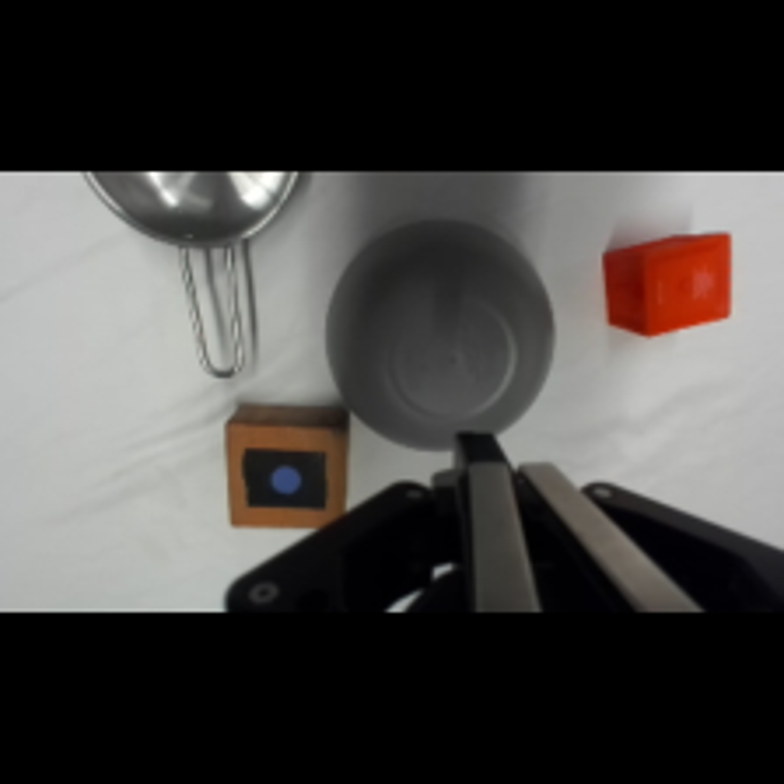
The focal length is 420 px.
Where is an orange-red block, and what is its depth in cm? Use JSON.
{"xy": [673, 285], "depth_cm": 28.8}
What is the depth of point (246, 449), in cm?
32.0
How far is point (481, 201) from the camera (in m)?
0.313
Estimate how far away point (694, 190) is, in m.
0.319
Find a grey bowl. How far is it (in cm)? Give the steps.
Pixel: (439, 330)
Edges: (332, 368), (546, 301)
Apparent size = sqrt((546 - 332)^2 + (368 - 301)^2) = 224 px
True size ≈ 15.7 cm
Distance = focal length * true size / apparent size = 420 * 15.7 / 224 = 29.4 cm
